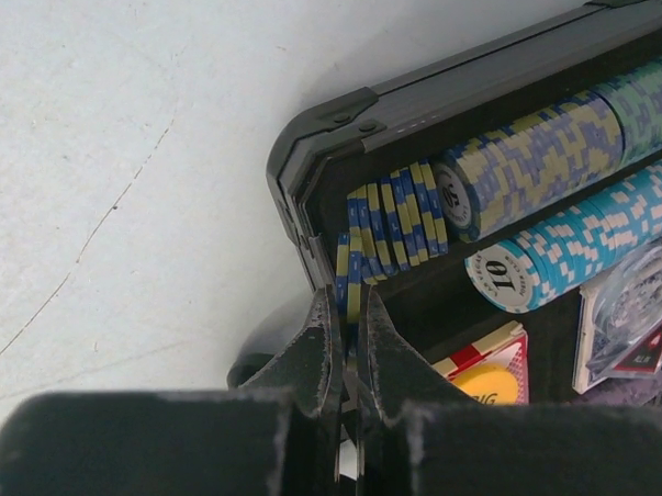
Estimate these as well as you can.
Q: quick check: point (x=278, y=314) or point (x=38, y=148) closer to cam?
1) point (x=278, y=314)
2) point (x=38, y=148)
A: 2
Q: What distance separates point (x=408, y=111) from the camera?
1) 6 inches
2) 4 inches
A: 1
Q: How far from point (x=38, y=148) is point (x=337, y=10)?
1) 42 inches
2) 10 inches
3) 5 inches
4) 20 inches
A: 3
Q: What is the true 3D distance from point (x=27, y=130) to point (x=408, y=111)?
1) 3 inches
2) 1 inch
3) 9 inches
4) 5 inches
A: 4
Q: Need the camera-distance difference: point (x=617, y=21) minus point (x=27, y=130). A rough figure will do.
A: 1 inch.
Q: Find the depth of point (x=337, y=10).
1) 4 inches
2) 7 inches
A: 2
Q: depth from camera for point (x=493, y=175)
1) 6 inches
2) 3 inches
A: 1
